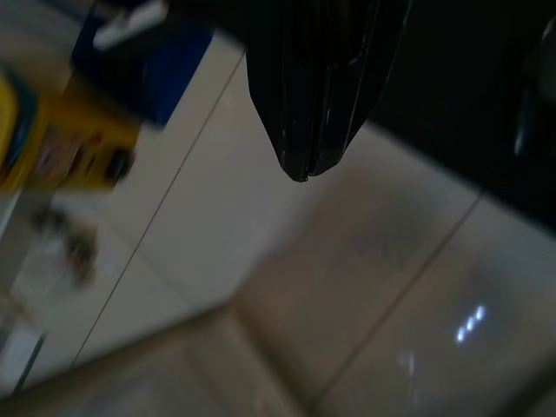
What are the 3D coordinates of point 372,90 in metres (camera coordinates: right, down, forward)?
(0.019, -0.025, 0.070)

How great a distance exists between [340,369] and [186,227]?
496 mm

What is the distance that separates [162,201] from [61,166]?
0.797ft

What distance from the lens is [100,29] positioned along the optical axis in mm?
844

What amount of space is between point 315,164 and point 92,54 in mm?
1012

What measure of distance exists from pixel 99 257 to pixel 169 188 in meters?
0.328

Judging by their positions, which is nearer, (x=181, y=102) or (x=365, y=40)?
(x=365, y=40)

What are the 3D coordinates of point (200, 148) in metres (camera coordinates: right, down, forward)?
(-0.194, -0.163, 0.855)

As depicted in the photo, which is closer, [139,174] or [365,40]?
[365,40]

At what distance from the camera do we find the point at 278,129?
77 millimetres

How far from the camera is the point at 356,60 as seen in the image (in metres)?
0.064

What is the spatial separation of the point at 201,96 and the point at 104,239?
19.63 inches

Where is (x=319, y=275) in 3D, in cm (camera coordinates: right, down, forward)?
(9.1, 13.6, 76.5)

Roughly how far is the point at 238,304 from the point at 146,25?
2.280 feet

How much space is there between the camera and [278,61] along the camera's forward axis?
6.4cm

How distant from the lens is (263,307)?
81.5 cm

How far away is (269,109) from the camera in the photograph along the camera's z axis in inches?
2.90

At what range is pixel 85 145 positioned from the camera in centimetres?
81.9

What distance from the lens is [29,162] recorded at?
74.4cm

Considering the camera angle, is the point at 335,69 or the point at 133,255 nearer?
the point at 335,69

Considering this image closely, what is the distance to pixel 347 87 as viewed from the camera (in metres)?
0.067
